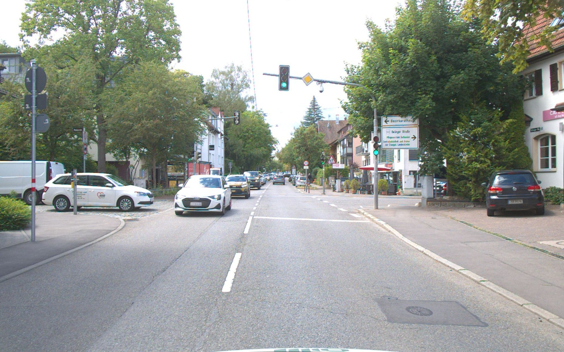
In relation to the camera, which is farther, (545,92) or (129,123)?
(129,123)

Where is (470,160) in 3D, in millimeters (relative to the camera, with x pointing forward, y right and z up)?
(19429, 7514, 489)

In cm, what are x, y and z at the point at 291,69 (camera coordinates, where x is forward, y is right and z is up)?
(2055, 21, 426)

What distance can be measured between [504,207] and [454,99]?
31.2ft

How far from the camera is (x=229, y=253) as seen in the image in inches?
363

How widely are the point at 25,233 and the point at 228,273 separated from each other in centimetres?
735

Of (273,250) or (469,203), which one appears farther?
(469,203)

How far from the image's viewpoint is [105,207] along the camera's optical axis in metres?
18.6

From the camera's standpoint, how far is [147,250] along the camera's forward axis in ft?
31.7

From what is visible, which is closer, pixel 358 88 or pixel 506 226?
pixel 506 226

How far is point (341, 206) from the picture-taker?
24036mm

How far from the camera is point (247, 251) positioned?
31.4 feet

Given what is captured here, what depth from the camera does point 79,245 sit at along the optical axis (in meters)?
10.3

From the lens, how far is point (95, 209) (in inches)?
791

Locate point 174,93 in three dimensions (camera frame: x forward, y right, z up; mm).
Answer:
(29073, -6887, 4660)

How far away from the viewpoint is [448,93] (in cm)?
2008

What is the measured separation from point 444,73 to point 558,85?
4.39m

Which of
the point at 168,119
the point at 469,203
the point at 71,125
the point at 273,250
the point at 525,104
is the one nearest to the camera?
the point at 273,250

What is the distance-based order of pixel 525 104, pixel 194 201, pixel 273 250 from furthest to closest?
pixel 525 104 > pixel 194 201 > pixel 273 250

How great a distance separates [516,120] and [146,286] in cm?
1744

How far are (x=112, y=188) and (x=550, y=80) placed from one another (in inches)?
717

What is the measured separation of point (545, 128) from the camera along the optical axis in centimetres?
1986

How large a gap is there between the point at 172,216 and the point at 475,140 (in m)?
13.0
